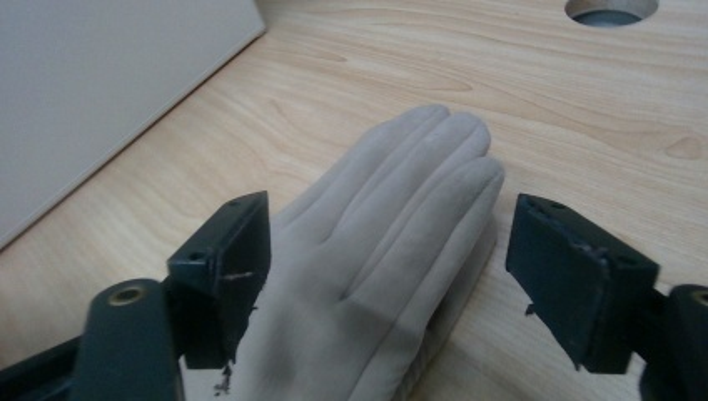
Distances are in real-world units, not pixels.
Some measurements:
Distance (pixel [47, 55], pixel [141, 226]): 115 mm
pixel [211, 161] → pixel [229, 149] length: 14 mm
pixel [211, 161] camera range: 238 mm
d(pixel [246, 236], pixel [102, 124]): 235 mm
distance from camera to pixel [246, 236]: 82 mm
